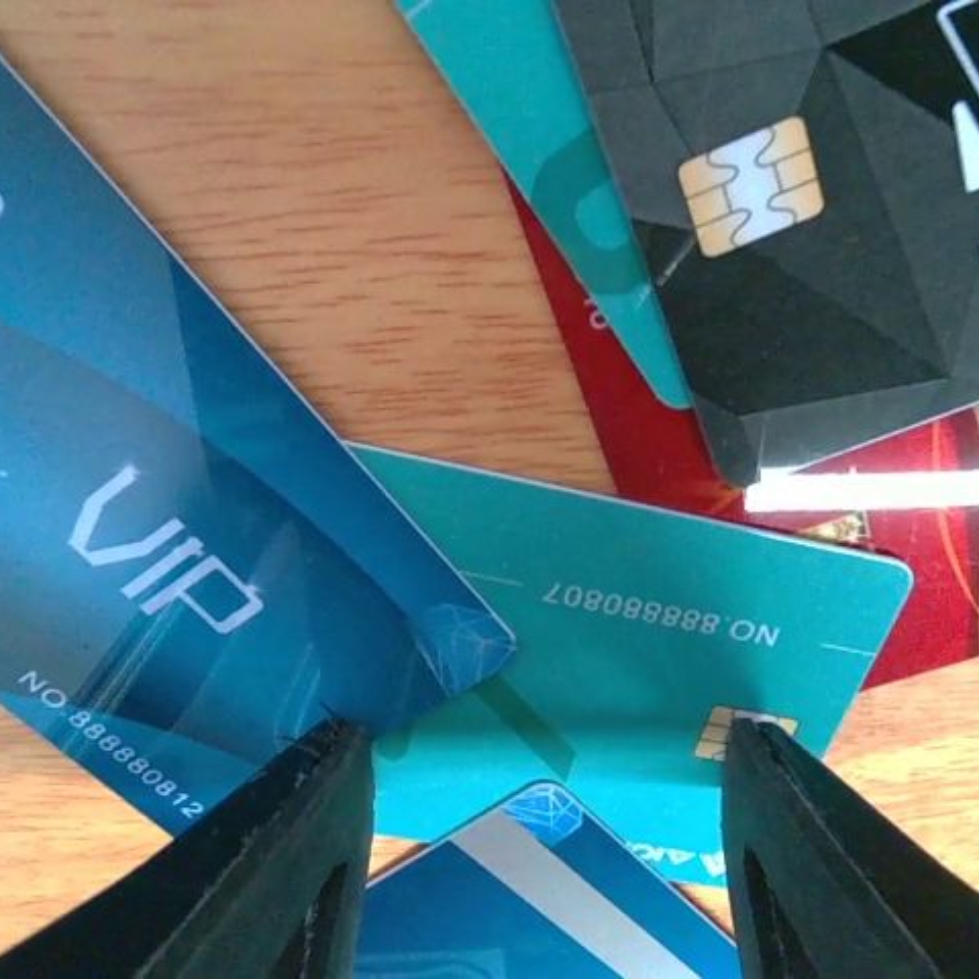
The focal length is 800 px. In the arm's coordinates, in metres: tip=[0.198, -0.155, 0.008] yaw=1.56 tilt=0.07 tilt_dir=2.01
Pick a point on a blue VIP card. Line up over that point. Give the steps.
Blue VIP card: at (533, 892)
Spot straight below the gripper: (546, 750)
Gap right in the image ≈ -0.001 m
Gap up in the image ≈ -0.026 m
Image right, in the arm's axes = (cos(yaw), sin(yaw)) = (cos(1.56), sin(1.56)) = (0.011, 1.000)
Image up, in the arm's axes = (-sin(yaw), cos(yaw)) = (-1.000, 0.011)
Move = gap right * image right + gap up * image up = -0.001 * (0.011, 1.000) + (-0.026) * (-1.000, 0.011) = (0.026, -0.001) m
New position = tip + move = (0.198, -0.155) + (0.026, -0.001) = (0.224, -0.156) m
Length of the move = sqrt(0.026^2 + (-0.001)^2) = 0.026 m
Lined up to begin with (within 0.02 m)? 0.026 >= 0.02, so no
